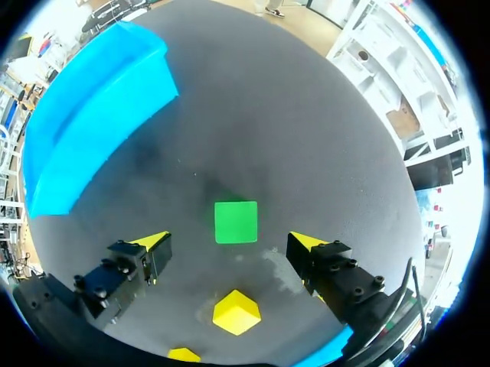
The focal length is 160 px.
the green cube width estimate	29 millimetres
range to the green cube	107 millimetres
